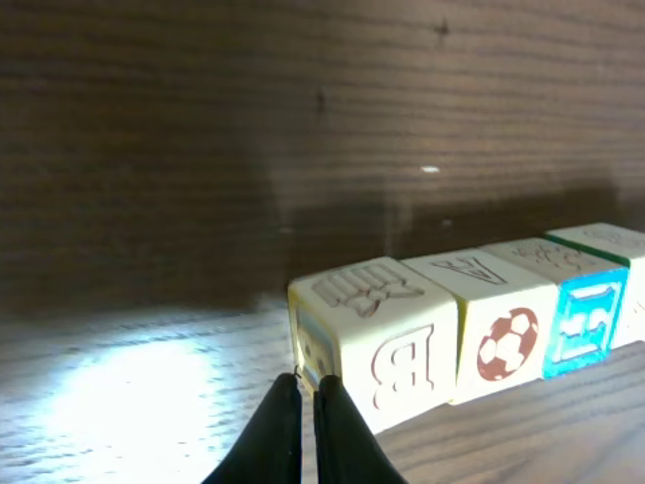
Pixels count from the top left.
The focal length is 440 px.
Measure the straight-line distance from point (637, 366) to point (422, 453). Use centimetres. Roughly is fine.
13 cm
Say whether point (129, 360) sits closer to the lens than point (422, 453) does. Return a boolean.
true
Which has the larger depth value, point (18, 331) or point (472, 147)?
point (472, 147)
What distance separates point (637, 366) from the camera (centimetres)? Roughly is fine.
22 cm
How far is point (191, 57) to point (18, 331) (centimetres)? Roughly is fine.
7 cm
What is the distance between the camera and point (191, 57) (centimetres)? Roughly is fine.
9 cm
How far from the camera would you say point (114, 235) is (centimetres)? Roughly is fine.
9 cm
